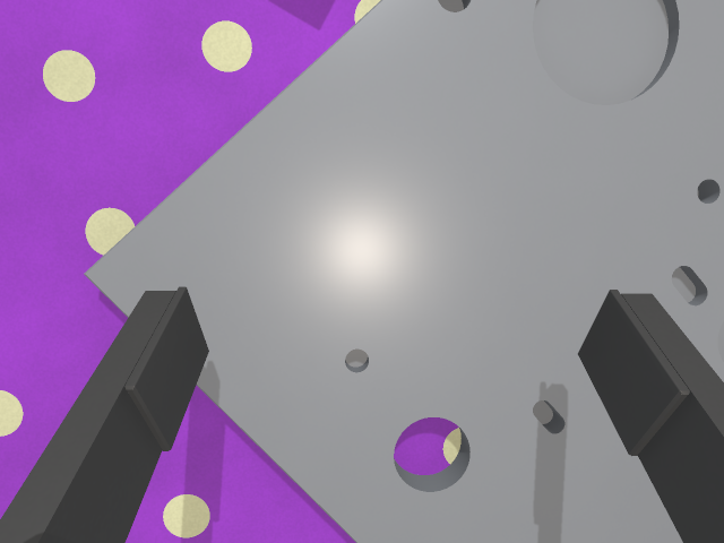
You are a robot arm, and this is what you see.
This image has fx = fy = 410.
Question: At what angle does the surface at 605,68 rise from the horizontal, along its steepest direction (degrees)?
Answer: 0°

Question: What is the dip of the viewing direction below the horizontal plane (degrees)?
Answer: 84°

